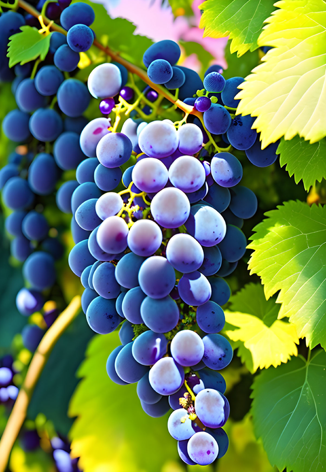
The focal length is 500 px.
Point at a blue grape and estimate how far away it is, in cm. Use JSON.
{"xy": [206, 225], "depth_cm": 21.5}
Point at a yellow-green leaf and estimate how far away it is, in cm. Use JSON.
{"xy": [28, 46], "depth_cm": 25.8}
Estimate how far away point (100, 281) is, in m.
0.219
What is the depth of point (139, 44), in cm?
28.6
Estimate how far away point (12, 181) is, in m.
0.303
